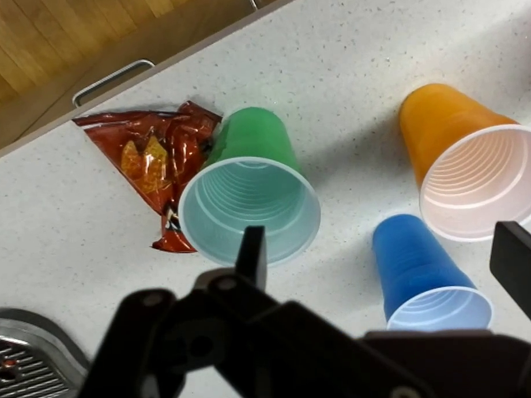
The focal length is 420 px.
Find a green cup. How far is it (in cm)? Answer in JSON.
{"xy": [248, 190], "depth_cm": 34.2}
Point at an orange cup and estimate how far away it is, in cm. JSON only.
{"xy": [484, 158], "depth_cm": 33.3}
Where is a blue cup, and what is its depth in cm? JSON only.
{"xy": [418, 261], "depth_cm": 36.1}
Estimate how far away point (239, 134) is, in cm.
29.1
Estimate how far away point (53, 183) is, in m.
0.382
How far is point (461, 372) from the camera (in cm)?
8.5
